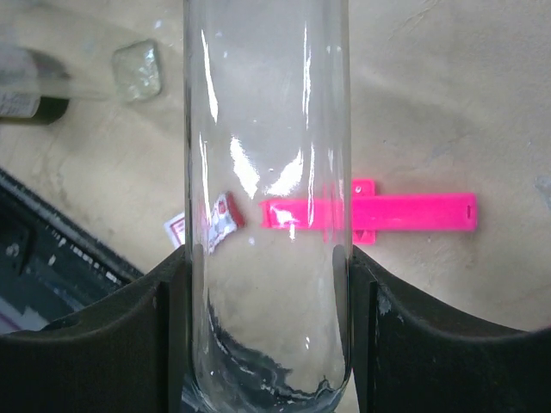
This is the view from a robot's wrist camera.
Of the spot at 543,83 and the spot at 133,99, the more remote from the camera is the spot at 133,99.
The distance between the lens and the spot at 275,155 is 4.9 inches.
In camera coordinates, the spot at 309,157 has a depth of 4.9 inches.
